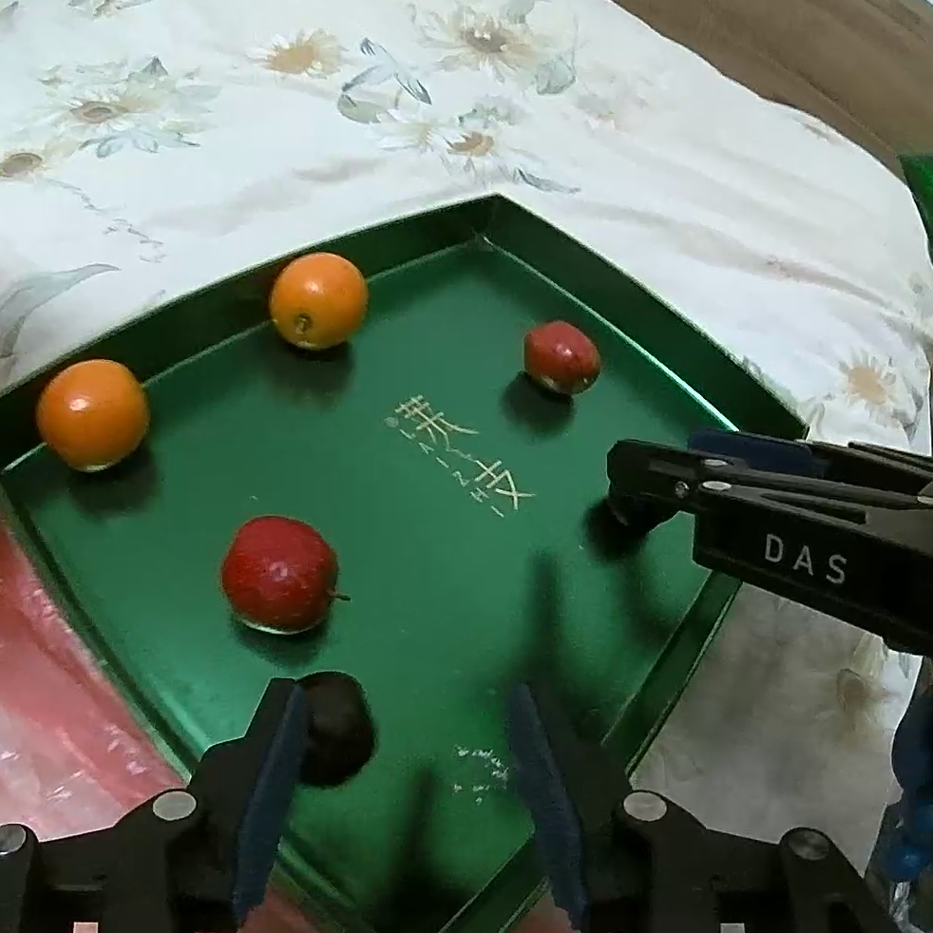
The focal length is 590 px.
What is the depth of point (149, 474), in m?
0.189
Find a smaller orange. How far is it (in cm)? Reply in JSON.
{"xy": [93, 407], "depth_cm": 16.3}
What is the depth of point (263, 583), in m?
0.150
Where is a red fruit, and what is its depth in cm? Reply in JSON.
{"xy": [277, 565], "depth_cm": 15.0}
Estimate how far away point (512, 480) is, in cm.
22.1
